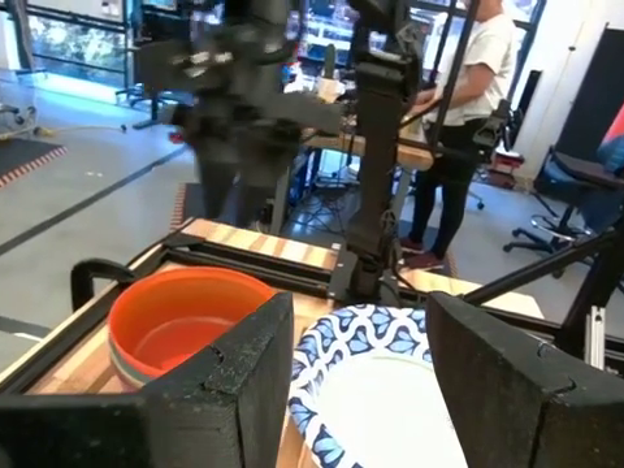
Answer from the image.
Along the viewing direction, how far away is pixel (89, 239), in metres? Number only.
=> 2.473
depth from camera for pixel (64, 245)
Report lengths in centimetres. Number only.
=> 238.9
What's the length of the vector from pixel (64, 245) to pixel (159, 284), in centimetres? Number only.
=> 242.6
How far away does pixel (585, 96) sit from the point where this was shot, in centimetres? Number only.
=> 434.9
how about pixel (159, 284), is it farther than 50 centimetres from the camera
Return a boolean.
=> False
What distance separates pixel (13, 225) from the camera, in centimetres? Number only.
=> 248.5
